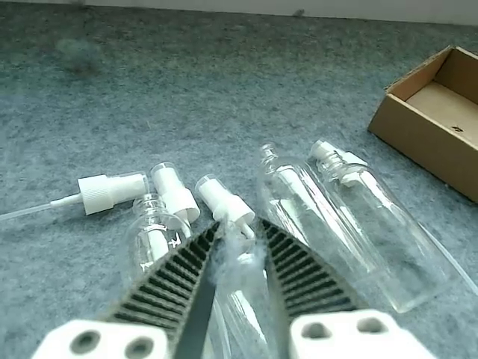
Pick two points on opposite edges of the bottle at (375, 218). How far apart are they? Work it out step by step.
Physical size ≈ 13.2 cm
Endpoints: (321, 140), (430, 296)
Size in the image = √((430 - 321)² + (296 - 140)²) = 190 px
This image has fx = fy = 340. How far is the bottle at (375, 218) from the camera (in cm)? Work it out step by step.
Distance = focal length · physical size / size in the image = 340 · 13.2 / 190 = 23.6 cm
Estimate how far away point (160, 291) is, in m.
0.10
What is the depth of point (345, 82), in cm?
36.4
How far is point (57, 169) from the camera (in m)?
0.24
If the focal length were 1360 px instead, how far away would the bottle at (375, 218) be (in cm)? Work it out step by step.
Distance = focal length · physical size / size in the image = 1360 · 13.2 / 190 = 94.5 cm
